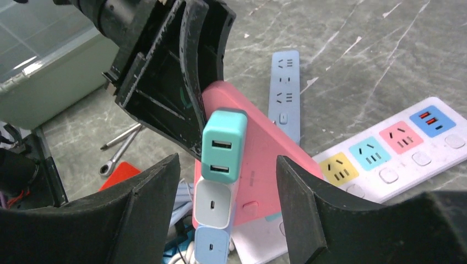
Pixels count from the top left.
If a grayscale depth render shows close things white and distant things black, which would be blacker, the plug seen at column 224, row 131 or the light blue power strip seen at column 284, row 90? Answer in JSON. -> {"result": "the light blue power strip"}
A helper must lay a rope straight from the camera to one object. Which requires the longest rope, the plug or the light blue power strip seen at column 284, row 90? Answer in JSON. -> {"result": "the light blue power strip"}
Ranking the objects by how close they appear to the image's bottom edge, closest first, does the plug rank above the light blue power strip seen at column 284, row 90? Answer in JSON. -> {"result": "yes"}
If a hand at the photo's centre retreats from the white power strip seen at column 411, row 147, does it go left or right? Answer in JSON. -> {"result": "left"}
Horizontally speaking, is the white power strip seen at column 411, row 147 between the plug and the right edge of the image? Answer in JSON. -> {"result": "yes"}
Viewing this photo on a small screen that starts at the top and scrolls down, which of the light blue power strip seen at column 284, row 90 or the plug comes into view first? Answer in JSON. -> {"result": "the light blue power strip"}
